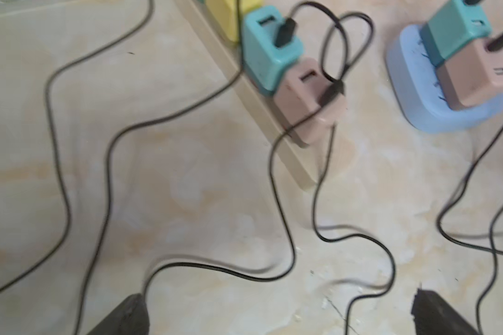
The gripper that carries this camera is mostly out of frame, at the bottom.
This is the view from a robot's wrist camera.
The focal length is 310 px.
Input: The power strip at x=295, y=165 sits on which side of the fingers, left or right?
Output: Right
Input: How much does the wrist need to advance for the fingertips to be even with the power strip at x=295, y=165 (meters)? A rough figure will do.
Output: 0.14 meters
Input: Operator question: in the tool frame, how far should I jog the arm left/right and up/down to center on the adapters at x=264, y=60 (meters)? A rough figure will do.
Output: Left: 0.01 meters, up: 0.04 meters
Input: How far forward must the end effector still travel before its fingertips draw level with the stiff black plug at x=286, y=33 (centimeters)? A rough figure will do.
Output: 13 centimeters
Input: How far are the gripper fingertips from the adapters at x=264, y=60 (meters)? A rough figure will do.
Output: 0.14 meters
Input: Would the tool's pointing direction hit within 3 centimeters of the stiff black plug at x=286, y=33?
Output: Nope
